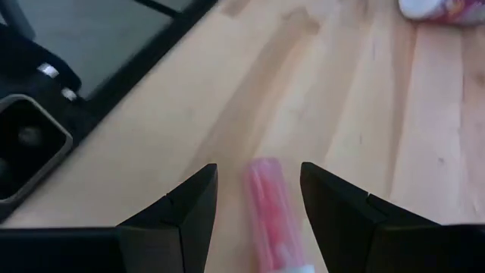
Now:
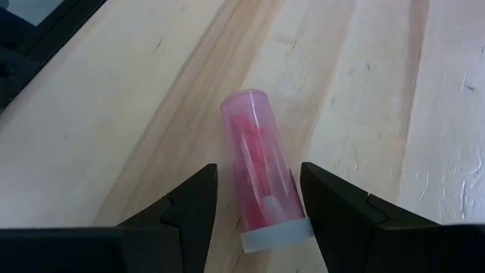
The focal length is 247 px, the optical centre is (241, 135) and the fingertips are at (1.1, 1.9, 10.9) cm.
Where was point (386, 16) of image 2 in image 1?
[375, 95]
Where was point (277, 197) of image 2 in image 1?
[286, 244]
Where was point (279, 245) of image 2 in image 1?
out of view
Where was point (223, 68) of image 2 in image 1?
[243, 133]
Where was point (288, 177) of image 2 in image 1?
[296, 231]
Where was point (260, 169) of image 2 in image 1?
[274, 222]
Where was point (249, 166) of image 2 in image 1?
[264, 220]
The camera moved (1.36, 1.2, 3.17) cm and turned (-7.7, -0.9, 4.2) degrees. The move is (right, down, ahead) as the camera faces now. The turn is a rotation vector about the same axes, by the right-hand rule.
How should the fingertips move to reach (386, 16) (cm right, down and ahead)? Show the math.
Match in image 1: (375, 95)
Lens distortion: small
Without the rotation = (375, 95) rotated by (7.7, 0.9, -4.2) degrees = (380, 49)
Disparity in y = 49 - 16 = 33 px
Pixels from centre = 49 - 135 = -86 px
Depth = (focal length · move down - pixels from centre · move ahead) / disparity = (247 · 1.2 - (-86) · 3.17) / 33 = (296.4 - (-272.62)) / 33 = 569.02 / 33 = 17.2 cm
Right of the camera ≈ 10.3 cm
Down from the camera ≈ -8.4 cm
From the fingertips = (right, down, depth) - fingertips = (10.3, -8.4, 17.2) - (1.1, 1.9, 10.9) = (9.2, -10.3, 6.3) cm
Between the fingers? no
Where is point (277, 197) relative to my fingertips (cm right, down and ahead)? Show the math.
Match in image 1: (286, 244)
Lens distortion: small
Without the rotation = (286, 244) rotated by (7.7, 0.9, -4.2) degrees = (294, 203)
Disparity in x = 294 - 277 = 17 px
Pixels from centre = 294 - 241 = 53 px
Depth = (focal length · move right - pixels from centre · move ahead) / disparity = (247 · 1.36 - 53 · 3.17) / 17 = (335.92 - 168.01) / 17 = 167.91 / 17 = 9.9 cm
Right of the camera = (x - centre x) · depth / focal length = (277 - 241) · 9.9 / 247 = 1.4 cm
Down from the camera = (y - centre y) · depth / focal length = (197 - 135) · 9.9 / 247 = 2.5 cm
From the fingertips = (right, down, depth) - fingertips = (1.4, 2.5, 9.9) - (1.1, 1.9, 10.9) = (0.3, 0.6, -1.0) cm
Between the fingers? yes
